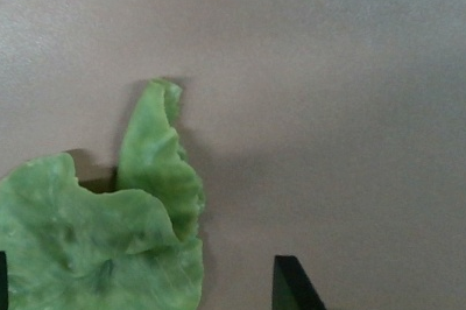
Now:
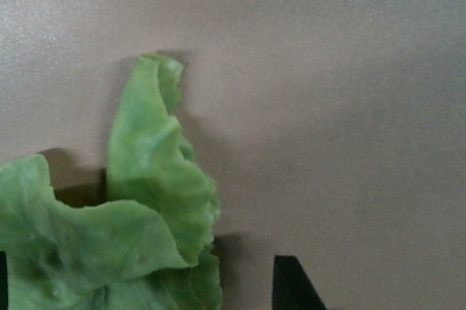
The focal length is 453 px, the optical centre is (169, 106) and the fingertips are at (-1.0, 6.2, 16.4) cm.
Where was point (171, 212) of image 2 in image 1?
[167, 201]
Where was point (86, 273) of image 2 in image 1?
[98, 248]
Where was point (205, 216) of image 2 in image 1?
[193, 206]
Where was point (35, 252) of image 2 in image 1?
[56, 231]
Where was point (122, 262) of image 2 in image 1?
[129, 240]
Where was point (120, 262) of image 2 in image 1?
[127, 240]
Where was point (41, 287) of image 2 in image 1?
[59, 260]
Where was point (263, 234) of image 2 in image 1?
[239, 223]
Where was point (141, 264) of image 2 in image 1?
[143, 241]
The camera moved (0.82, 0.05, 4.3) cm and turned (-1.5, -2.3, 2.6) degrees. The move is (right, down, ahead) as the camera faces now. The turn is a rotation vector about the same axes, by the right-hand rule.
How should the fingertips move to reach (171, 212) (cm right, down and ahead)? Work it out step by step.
Same point in image 1: (167, 201)
Lens distortion: small
With the camera's turn undone = (167, 201) rotated by (1.5, 2.3, -2.6) degrees = (189, 188)
Disparity in y = 188 - 212 = -24 px
Pixels from centre = 188 - 106 = 82 px
Depth = (focal length * move down - pixels from centre * move ahead) / disparity = (453 * 0.05 - 82 * 4.3) / (-24) = (22.65 - 352.6) / (-24) = -329.95 / (-24) = 13.7 cm
Right of the camera = (x - centre x) * depth / focal length = (171 - 169) * 13.7 / 453 = 0.1 cm
Down from the camera = (y - centre y) * depth / focal length = (212 - 106) * 13.7 / 453 = 3.2 cm
Offset = (right, down, depth) - fingertips = (0.1, 3.2, 13.7) - (-1.0, 6.2, 16.4) = (1.1, -3.0, -2.7) cm
Is that point where the fingertips would close? no
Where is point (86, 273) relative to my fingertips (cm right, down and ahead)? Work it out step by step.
Same point in image 1: (98, 248)
Lens distortion: small
With the camera's turn undone = (98, 248) rotated by (1.5, 2.3, -2.6) degrees = (123, 237)
Disparity in x = 123 - 86 = 37 px
Pixels from centre = 123 - 169 = -46 px
Depth = (focal length * move right - pixels from centre * move ahead) / disparity = (453 * 0.82 - (-46) * 4.3) / 37 = (371.46 - (-197.8)) / 37 = 569.26 / 37 = 15.4 cm
Right of the camera = (x - centre x) * depth / focal length = (86 - 169) * 15.4 / 453 = -2.8 cm
Down from the camera = (y - centre y) * depth / focal length = (273 - 106) * 15.4 / 453 = 5.7 cm
Offset = (right, down, depth) - fingertips = (-2.8, 5.7, 15.4) - (-1.0, 6.2, 16.4) = (-1.8, -0.5, -1.0) cm
Is that point where the fingertips would close? yes
